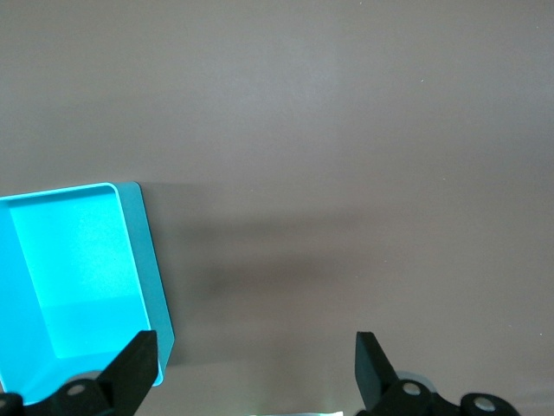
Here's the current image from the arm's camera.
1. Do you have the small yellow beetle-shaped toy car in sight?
No
2. Give the pixel coordinates of the bin. It may not be in the frame, in which case answer "NOT_FOUND".
(153, 287)
